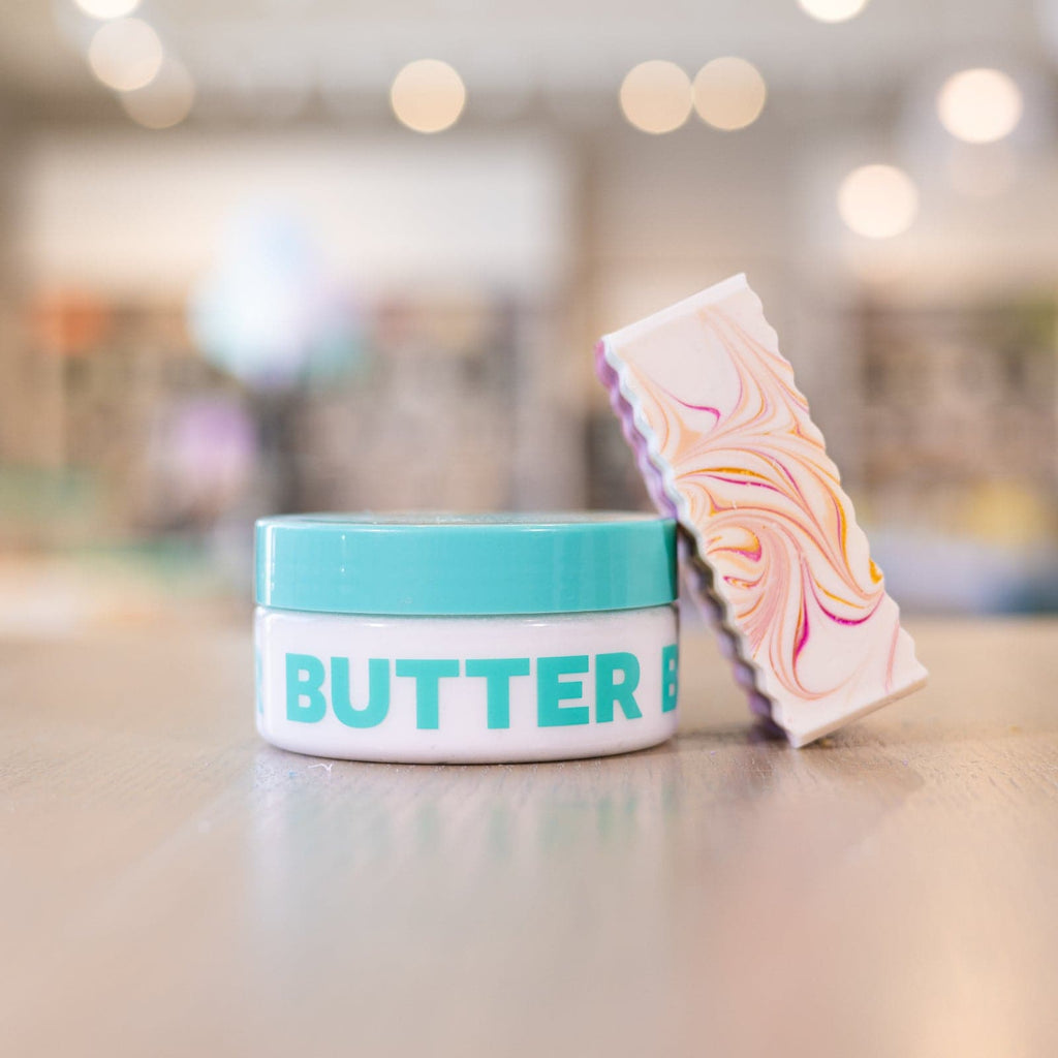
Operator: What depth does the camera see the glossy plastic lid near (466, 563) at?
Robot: 376 mm
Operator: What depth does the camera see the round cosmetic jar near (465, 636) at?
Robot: 376 mm
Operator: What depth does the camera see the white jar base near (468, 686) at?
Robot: 375 mm
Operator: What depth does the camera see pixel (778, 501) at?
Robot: 391 mm
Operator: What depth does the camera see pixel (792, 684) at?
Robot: 394 mm
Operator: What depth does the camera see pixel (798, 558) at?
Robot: 393 mm
